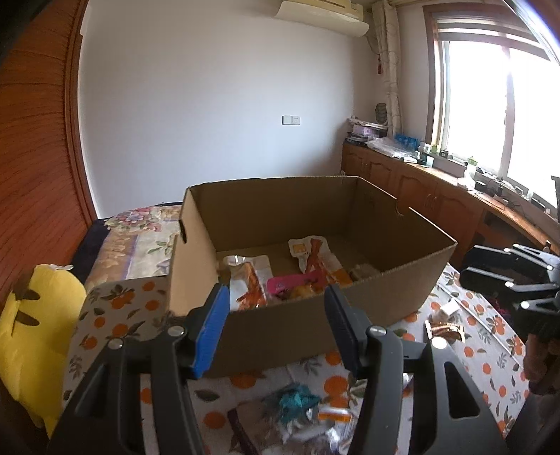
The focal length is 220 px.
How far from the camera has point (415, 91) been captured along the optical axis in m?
1.399

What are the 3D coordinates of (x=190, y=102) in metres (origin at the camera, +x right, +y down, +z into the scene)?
(-0.737, -1.038, 1.474)

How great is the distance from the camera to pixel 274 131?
183.6 cm

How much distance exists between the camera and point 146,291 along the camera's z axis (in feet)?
0.897

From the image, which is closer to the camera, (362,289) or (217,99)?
(362,289)

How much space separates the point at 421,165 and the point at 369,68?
4.163ft

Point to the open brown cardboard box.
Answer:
(296, 316)

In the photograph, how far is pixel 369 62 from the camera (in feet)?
5.488

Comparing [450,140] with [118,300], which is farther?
[450,140]

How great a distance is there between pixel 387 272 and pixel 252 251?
0.256 m

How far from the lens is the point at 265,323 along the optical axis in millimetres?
137

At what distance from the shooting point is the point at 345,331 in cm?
7.8

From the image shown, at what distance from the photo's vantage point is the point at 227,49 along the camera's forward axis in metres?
1.320

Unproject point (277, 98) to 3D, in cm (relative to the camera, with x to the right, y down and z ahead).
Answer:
(-1.5, -114.0, 168.5)

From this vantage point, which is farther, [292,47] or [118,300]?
[292,47]

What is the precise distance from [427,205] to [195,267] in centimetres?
154.9

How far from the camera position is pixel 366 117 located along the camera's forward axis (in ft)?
6.566

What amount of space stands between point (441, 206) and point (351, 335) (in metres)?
1.504
